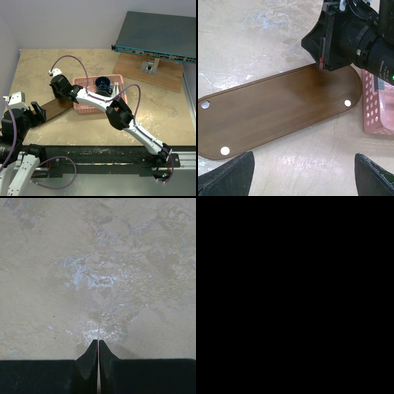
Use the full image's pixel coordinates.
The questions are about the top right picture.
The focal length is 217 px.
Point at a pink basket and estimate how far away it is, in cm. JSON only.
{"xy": [380, 115], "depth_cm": 33.7}
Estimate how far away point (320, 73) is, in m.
0.389
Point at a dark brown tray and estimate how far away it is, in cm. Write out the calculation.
Position in the image: (270, 113)
Edges: (262, 78), (280, 136)
Size in pixels = sqrt((280 - 262)^2 + (136 - 78)^2) = 61 px
Actual size: about 10.2 cm
Depth = focal length * actual size / size in pixels = 217 * 10.2 / 61 = 36.3 cm
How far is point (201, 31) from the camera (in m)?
0.374
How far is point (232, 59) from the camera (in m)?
0.379
